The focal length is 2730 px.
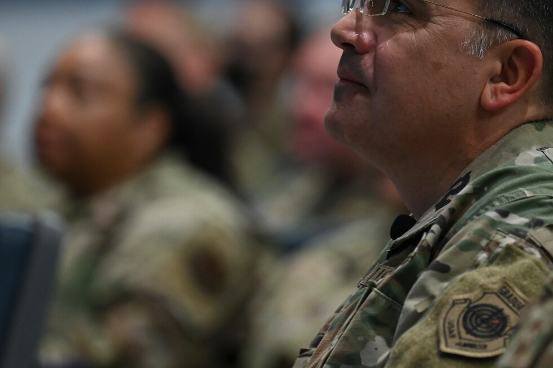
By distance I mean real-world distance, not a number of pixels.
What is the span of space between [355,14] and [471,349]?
0.98 meters

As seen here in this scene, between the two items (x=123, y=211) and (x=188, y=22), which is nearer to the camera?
(x=123, y=211)

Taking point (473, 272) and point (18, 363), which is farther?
point (18, 363)

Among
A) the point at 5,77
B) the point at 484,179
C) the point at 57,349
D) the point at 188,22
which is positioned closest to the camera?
the point at 484,179

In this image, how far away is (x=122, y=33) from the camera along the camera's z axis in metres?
8.45

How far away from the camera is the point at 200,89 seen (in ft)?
36.8

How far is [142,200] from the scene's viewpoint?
303 inches

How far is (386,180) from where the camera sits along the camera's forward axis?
6921 mm

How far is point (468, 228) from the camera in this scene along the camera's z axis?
312 centimetres

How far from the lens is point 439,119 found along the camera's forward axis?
140 inches

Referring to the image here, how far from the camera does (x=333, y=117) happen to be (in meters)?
3.67

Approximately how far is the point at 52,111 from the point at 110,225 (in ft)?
1.74

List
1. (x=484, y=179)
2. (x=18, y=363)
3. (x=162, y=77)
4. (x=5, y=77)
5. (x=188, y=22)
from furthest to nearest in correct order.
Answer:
(x=188, y=22), (x=5, y=77), (x=162, y=77), (x=18, y=363), (x=484, y=179)

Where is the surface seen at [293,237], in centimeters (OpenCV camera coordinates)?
(5, 16, 792)

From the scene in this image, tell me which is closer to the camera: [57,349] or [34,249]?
[34,249]

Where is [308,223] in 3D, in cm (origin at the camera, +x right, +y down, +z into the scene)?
(11, 13, 930)

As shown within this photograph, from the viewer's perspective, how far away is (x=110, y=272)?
23.6ft

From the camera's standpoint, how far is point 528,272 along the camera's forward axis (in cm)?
298

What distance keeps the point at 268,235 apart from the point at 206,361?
2.06ft

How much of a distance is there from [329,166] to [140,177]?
148 centimetres

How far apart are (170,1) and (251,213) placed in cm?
512

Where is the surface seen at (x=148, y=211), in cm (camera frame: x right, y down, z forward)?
(-35, 8, 744)

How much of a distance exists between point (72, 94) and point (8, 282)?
3146 millimetres
